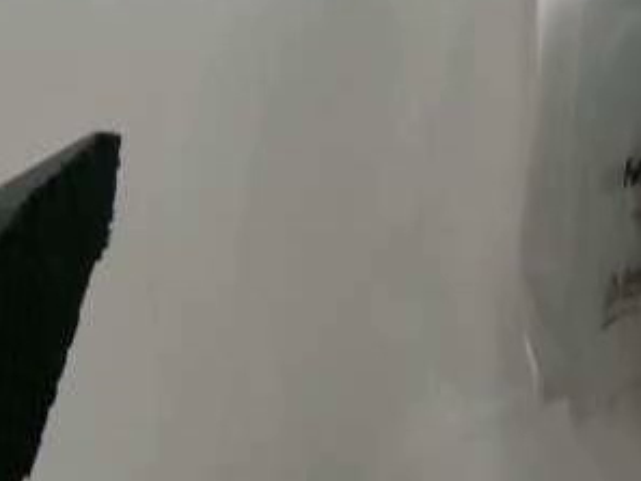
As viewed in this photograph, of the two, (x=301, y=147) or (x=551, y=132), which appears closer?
(x=551, y=132)

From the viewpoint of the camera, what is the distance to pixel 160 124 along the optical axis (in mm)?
484

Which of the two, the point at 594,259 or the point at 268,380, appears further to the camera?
the point at 268,380

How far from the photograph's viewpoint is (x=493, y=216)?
49.9cm

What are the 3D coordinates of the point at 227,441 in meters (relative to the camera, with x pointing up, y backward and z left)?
(-0.117, -0.567, 0.073)

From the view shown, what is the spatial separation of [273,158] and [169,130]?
0.240 feet

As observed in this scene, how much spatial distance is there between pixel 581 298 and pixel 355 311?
0.554 ft

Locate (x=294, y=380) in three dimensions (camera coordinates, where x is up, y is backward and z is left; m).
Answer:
(-0.079, -0.547, 0.019)

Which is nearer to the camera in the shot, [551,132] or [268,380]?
[551,132]

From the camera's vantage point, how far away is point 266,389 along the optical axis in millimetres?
550

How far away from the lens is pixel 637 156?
0.405 m

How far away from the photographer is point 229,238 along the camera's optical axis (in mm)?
510

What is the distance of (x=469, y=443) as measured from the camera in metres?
0.560

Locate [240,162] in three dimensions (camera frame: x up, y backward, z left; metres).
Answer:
(0.041, -0.491, 0.056)

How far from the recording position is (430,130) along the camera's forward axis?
1.572ft

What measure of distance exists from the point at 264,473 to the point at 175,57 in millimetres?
260

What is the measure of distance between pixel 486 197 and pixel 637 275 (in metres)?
0.105

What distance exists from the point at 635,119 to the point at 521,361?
0.187 meters

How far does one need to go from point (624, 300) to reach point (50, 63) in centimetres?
39.5

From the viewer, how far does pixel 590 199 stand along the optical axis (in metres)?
0.399

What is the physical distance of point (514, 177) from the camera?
1.605 feet
